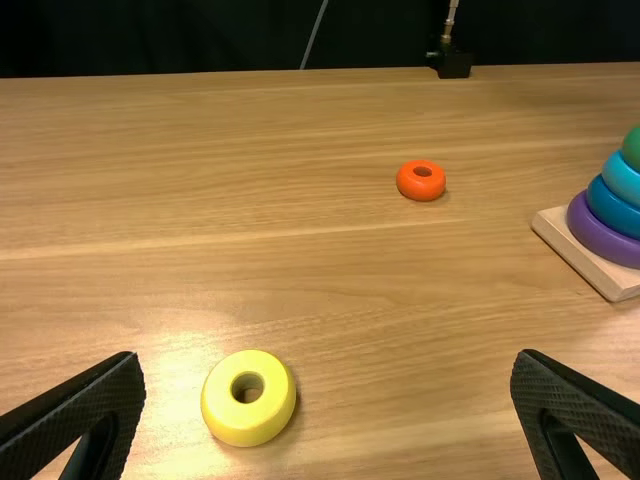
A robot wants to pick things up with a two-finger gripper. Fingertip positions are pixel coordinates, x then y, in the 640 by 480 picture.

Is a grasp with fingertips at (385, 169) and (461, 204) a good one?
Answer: Yes

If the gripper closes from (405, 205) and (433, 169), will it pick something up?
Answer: Yes

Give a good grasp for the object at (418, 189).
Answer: [[384, 179], [455, 193]]

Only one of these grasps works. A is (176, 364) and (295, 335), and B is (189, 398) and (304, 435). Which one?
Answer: B

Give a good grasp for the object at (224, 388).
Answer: [[183, 426], [313, 383]]

